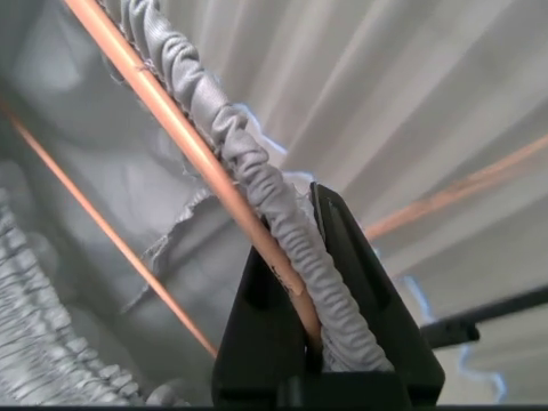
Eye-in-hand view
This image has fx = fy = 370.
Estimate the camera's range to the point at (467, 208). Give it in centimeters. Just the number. 109.9
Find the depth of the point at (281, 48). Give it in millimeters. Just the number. 1301
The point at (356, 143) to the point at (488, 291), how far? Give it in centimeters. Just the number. 65.1
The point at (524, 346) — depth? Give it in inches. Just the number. 46.3
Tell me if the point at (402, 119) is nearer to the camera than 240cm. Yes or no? yes
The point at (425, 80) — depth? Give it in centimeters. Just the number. 101.3
